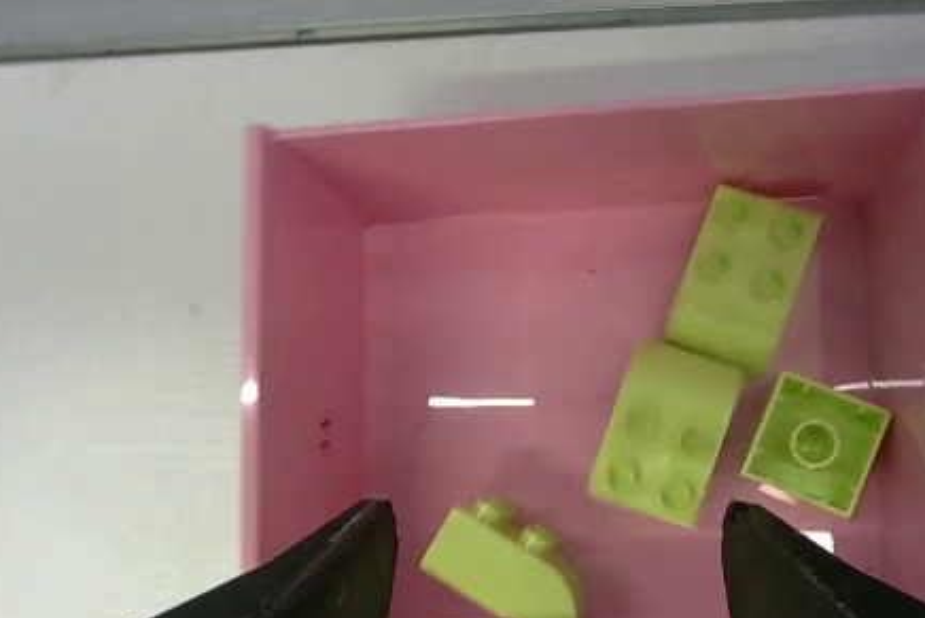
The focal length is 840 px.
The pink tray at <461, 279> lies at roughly 26.8 centimetres from the camera.
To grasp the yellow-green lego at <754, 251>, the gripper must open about 3.1 centimetres.
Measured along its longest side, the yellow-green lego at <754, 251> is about 4.7 centimetres.
